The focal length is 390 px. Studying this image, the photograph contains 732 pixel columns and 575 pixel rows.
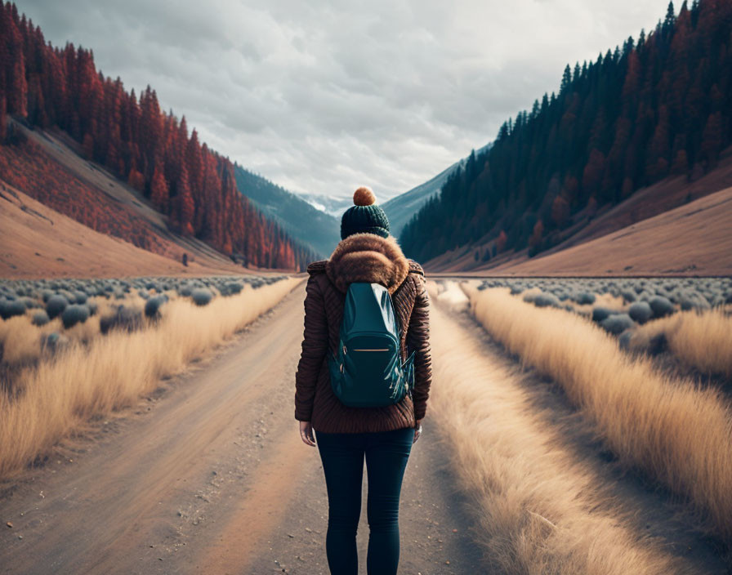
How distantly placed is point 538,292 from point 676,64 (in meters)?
85.6

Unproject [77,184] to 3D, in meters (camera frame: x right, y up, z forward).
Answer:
(-48.89, 17.36, 66.56)

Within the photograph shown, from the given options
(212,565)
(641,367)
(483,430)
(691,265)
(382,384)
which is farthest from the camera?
(691,265)

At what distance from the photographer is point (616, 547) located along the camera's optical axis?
2.91 metres

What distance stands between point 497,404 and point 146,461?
206 inches

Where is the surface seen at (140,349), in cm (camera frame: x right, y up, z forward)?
(-452, -123, 787)

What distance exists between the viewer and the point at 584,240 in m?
69.2

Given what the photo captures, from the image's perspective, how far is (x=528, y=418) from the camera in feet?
20.6

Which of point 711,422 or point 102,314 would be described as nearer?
point 711,422

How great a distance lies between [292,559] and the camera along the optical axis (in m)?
3.24

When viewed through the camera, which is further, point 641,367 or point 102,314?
point 102,314

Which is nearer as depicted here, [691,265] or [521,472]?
[521,472]

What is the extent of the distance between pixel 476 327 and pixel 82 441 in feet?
43.9

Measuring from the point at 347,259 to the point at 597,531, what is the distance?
121 inches

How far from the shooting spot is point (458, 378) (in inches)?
319

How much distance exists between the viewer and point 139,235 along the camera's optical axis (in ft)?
228

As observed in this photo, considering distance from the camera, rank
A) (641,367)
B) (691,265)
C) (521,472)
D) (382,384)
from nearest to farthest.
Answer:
(382,384) < (521,472) < (641,367) < (691,265)

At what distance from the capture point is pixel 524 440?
5223 millimetres

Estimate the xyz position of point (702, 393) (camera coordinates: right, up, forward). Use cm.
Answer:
(494, -155, 577)

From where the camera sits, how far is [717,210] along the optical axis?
154 feet

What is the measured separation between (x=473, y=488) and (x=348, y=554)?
7.81 ft

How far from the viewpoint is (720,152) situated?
66688mm

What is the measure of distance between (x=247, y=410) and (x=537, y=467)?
443cm
